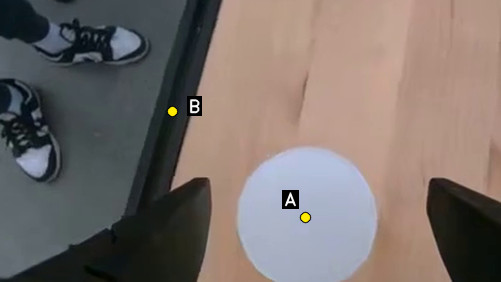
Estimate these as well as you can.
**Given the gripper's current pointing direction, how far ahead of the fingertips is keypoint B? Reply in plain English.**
That'd be 10.1 cm.

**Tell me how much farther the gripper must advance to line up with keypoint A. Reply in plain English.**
Roughly 1.3 cm ahead of the tips.

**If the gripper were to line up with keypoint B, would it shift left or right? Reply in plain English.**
Should be left.

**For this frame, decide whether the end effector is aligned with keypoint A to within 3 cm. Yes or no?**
yes

